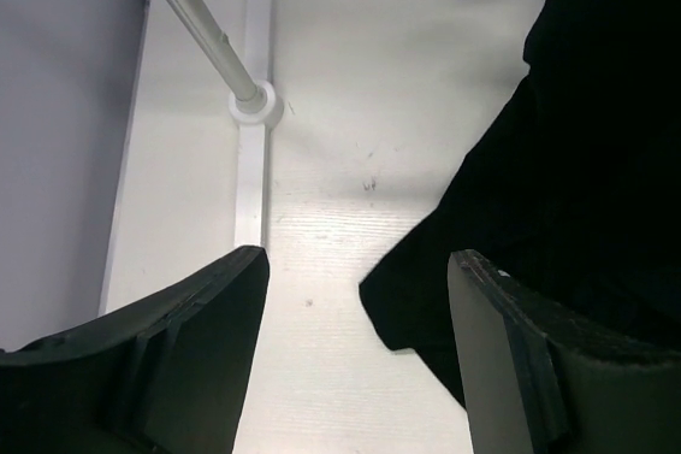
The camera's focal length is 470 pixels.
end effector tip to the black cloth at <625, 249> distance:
14 in
